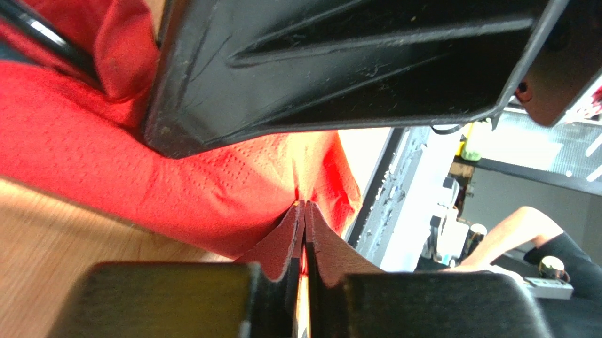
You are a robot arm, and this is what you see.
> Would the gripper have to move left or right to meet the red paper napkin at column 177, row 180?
Left.
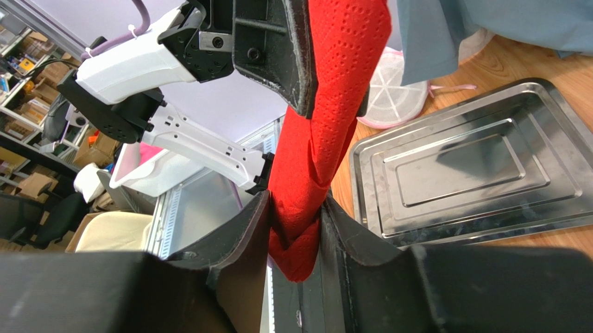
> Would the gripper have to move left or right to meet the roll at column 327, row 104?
Right.
